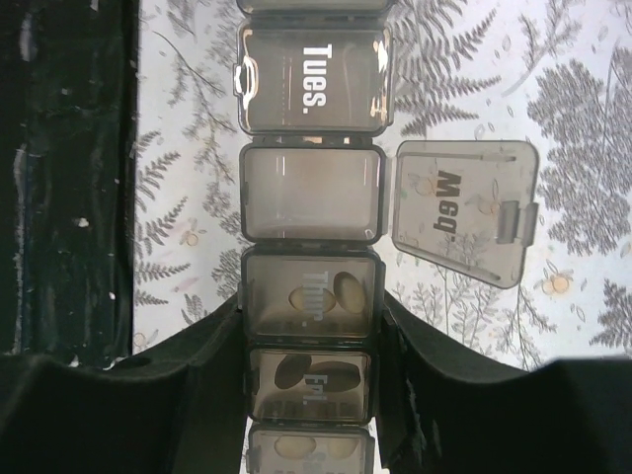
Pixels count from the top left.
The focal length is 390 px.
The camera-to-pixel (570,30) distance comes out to 9 inches.
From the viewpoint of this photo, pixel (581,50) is 9 inches away.
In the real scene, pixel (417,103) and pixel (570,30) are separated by 4 inches, point to point.
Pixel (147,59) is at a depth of 10 inches.
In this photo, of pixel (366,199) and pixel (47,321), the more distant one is pixel (47,321).
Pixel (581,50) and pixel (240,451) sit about 11 inches from each other.
